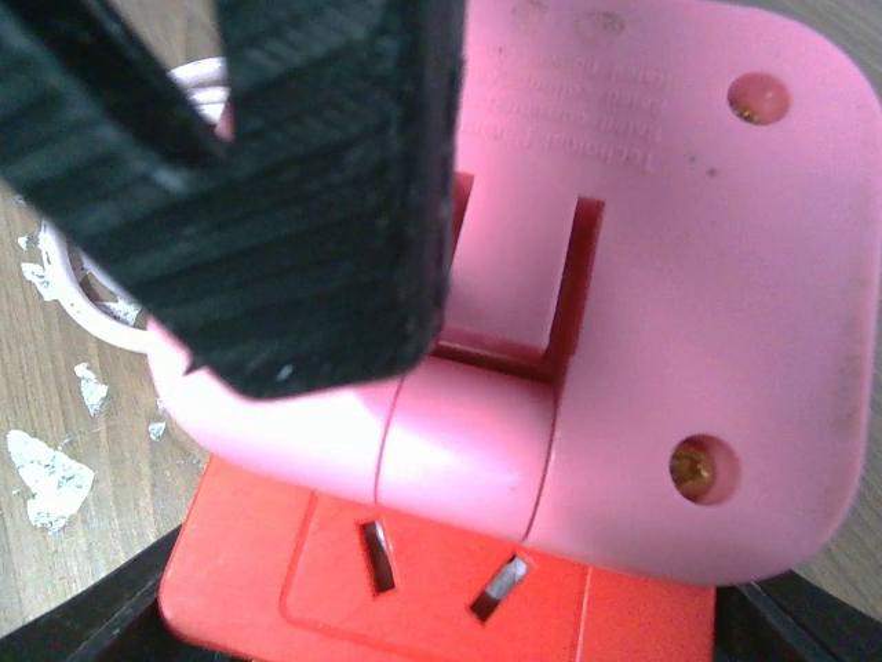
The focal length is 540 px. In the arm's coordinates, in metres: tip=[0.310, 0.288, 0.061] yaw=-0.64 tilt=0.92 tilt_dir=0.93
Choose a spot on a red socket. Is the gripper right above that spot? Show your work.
Red socket: pixel (415, 581)
Where the gripper would land: (445, 518)
Error right in the picture ≈ -0.003 m
Error up in the picture ≈ -0.012 m
Picture right, in the arm's axes = (cos(yaw), sin(yaw)) = (cos(-0.64), sin(-0.64)) = (0.802, -0.597)
Picture up, in the arm's axes = (-sin(yaw), cos(yaw)) = (0.597, 0.802)
Move = error right × picture right + error up × picture up = -0.003 × (0.802, -0.597) + (-0.012) × (0.597, 0.802) = (-0.010, -0.008) m
New position = tip + move = (0.310, 0.288) + (-0.010, -0.008) = (0.300, 0.280) m
Distance to move = √((-0.010)² + (-0.008)²) = 0.013 m
Lined up (within 0.02 m)? 0.013 < 0.02, so yes
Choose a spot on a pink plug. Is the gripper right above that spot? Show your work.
Pink plug: pixel (662, 248)
Where the gripper would land: (445, 518)
Error right in the picture ≈ 0.019 m
Error up in the picture ≈ 0.014 m
Picture right, in the arm's axes = (cos(yaw), sin(yaw)) = (cos(-0.64), sin(-0.64)) = (0.802, -0.597)
Picture up, in the arm's axes = (-sin(yaw), cos(yaw)) = (0.597, 0.802)
Move = error right × picture right + error up × picture up = 0.019 × (0.802, -0.597) + 0.014 × (0.597, 0.802) = (0.024, 0.000) m
New position = tip + move = (0.310, 0.288) + (0.024, 0.000) = (0.334, 0.288) m
Distance to move = √(0.024² + 0.000²) = 0.024 m
Lined up (within 0.02 m)? 0.024 ≥ 0.02, so no
